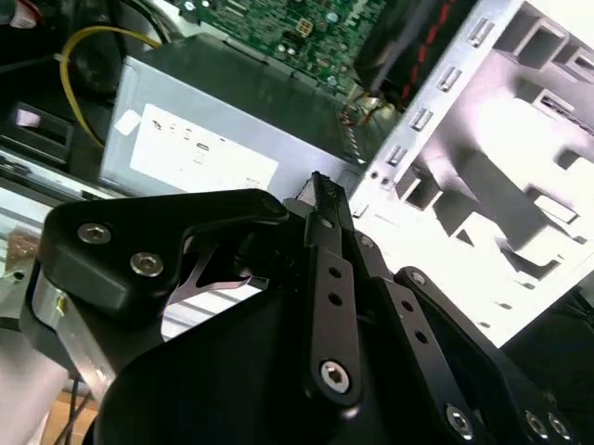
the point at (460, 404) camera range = 7.1 centimeters
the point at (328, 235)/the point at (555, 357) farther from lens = the point at (555, 357)
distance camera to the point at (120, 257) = 7.5 centimeters
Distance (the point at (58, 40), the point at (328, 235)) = 33.7 centimeters
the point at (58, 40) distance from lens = 31.8 centimeters
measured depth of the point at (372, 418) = 6.8 centimeters
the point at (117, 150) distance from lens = 21.3 centimeters
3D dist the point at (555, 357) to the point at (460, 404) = 223.5 centimeters
